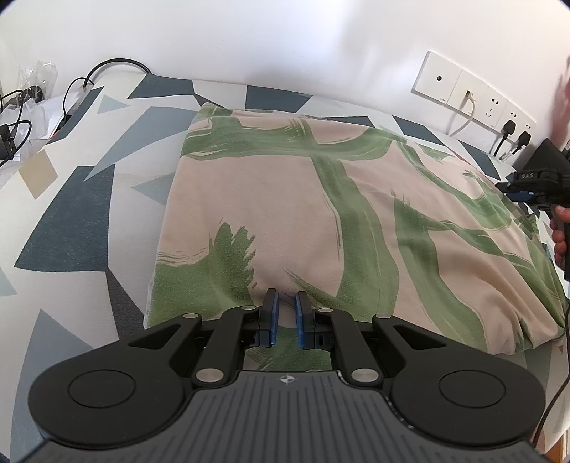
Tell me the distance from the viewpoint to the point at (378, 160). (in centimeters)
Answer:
27.1 centimeters
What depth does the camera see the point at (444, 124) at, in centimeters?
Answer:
45.5 centimeters
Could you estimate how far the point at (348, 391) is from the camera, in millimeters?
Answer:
54 millimeters
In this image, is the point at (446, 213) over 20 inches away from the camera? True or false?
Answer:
false
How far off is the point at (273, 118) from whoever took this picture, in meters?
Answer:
0.276 meters
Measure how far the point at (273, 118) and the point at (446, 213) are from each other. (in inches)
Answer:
8.2 inches
